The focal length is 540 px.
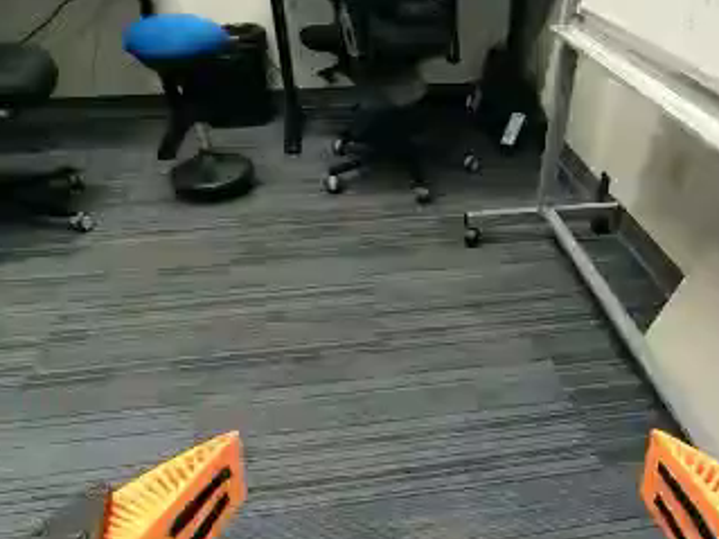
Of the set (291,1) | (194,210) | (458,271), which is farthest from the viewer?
(291,1)

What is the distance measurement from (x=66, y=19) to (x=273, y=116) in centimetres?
98.9

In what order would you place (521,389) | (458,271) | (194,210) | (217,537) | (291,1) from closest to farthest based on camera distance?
(217,537) → (521,389) → (458,271) → (194,210) → (291,1)

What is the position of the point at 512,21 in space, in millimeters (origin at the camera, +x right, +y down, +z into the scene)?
(756, -1202, 2665)

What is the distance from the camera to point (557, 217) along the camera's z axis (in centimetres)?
172.7

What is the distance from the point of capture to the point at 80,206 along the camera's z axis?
2.230 meters

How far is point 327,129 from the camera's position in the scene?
9.126 ft

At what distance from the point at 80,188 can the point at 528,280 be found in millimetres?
1807

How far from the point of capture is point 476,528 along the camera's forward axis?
1002mm

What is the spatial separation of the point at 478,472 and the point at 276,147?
6.306 feet

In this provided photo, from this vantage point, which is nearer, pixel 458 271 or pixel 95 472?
pixel 95 472

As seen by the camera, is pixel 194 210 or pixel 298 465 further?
pixel 194 210

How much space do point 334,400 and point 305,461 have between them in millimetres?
184

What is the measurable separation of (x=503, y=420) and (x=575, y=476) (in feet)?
0.688

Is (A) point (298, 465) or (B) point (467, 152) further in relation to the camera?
(B) point (467, 152)

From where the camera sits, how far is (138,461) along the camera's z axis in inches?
47.89

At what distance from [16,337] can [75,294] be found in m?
0.209

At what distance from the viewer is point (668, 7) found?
3.419ft

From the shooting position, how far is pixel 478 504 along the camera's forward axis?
41.04 inches

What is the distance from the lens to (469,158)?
2.314 m

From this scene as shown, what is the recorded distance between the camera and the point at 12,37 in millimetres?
2830

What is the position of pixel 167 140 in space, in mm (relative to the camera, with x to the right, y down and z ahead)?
(-850, -571, 2640)

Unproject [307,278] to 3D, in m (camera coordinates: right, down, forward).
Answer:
(-0.158, 0.032, 1.747)
